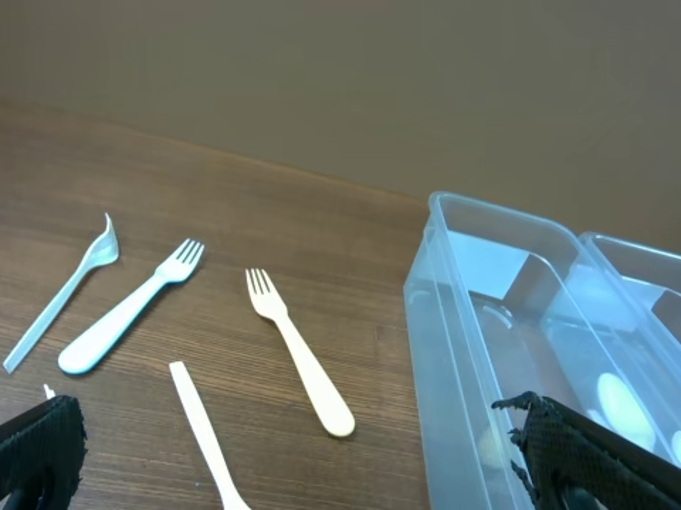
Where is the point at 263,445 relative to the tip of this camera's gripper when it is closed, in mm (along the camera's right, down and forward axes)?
(-39, 80, 177)

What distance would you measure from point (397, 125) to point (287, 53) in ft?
0.532

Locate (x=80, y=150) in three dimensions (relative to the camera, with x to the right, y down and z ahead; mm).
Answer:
(-296, -119, 501)

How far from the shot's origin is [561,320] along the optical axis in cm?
42.8

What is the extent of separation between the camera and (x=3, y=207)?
38.4 cm

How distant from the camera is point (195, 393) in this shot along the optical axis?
0.937 feet

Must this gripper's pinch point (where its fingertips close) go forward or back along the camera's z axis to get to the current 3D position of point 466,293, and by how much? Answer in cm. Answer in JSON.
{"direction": "forward", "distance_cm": 19.7}

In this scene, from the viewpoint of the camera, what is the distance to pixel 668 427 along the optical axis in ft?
0.981

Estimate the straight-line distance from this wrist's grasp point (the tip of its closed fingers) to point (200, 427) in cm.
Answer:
20.0

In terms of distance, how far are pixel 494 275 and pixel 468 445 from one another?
9.58 inches

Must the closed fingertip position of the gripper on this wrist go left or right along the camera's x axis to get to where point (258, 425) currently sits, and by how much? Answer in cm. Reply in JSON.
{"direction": "left", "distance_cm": 4.3}

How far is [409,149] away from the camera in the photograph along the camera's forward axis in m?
0.607

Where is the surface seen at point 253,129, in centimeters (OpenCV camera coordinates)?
(-11.4, -16.3, 59.3)

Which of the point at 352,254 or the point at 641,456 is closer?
the point at 641,456

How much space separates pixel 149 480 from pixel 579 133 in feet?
1.974

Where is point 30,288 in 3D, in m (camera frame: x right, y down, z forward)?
(-0.226, 0.024, 0.318)

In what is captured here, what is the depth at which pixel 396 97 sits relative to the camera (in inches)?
22.44

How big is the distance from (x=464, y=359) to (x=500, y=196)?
0.428m

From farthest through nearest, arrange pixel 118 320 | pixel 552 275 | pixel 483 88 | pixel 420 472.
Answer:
pixel 483 88, pixel 552 275, pixel 118 320, pixel 420 472

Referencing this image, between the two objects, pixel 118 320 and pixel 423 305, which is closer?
pixel 118 320

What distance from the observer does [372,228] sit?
1.756 feet

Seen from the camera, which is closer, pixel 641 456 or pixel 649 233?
pixel 641 456

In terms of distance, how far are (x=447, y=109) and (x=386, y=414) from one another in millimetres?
402

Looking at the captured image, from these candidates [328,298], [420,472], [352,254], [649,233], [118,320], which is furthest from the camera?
[649,233]

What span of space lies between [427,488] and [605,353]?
0.185 m

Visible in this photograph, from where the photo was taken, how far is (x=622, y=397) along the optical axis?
0.342 meters

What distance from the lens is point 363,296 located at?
424mm
